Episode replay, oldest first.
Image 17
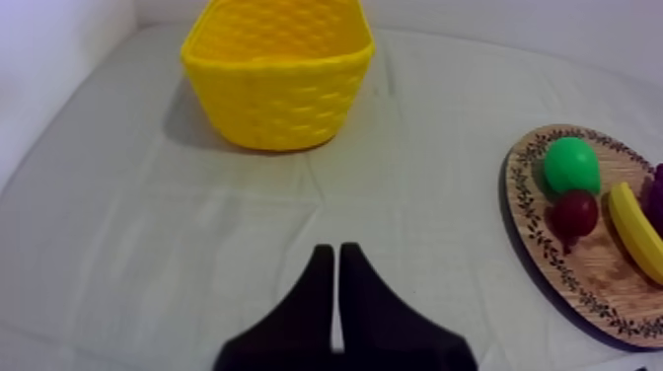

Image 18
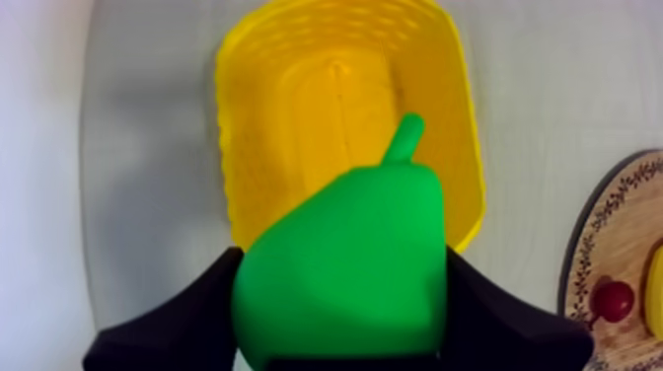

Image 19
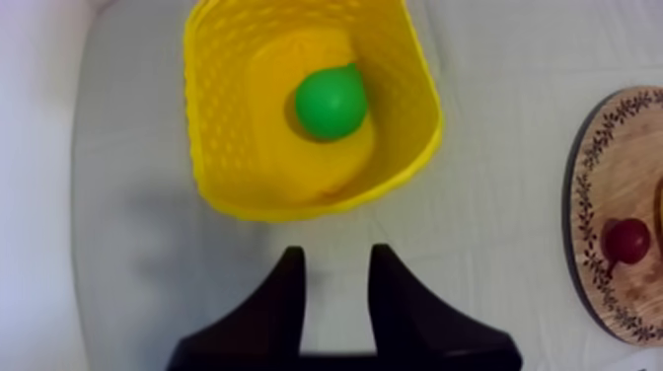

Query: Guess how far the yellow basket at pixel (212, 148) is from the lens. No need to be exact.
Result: 30 cm.
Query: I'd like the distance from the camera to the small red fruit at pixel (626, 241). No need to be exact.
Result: 31 cm.
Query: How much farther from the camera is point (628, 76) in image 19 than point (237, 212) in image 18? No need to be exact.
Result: 9 cm.
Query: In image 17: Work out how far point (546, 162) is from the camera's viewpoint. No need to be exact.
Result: 38 cm.
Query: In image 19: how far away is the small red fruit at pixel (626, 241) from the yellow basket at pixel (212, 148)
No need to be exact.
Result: 41 cm.
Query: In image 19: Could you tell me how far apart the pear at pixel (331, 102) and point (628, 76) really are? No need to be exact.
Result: 39 cm.
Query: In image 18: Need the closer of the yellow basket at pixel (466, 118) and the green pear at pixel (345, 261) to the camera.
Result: The green pear.
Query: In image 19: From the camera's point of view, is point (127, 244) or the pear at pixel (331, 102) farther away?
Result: Point (127, 244).
